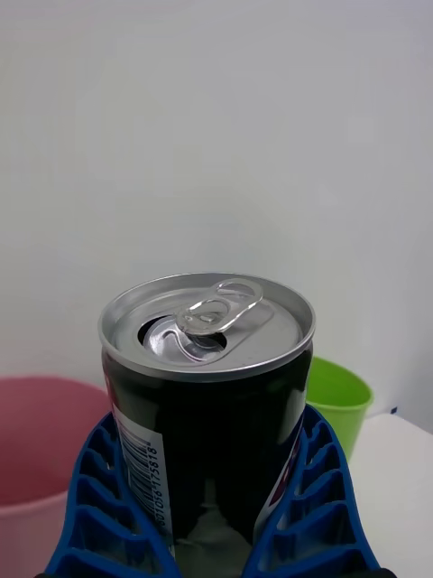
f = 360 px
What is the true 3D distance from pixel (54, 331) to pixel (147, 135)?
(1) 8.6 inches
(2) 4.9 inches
1
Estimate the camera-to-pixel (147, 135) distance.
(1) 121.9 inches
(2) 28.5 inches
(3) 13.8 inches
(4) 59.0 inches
3
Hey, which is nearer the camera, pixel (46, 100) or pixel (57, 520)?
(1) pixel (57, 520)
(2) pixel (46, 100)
1
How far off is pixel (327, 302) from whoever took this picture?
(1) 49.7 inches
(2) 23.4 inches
2
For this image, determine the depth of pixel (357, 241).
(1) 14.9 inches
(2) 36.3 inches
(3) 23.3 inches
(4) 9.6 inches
3
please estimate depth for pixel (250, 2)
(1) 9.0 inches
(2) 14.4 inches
2
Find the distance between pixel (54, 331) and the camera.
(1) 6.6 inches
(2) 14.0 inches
2
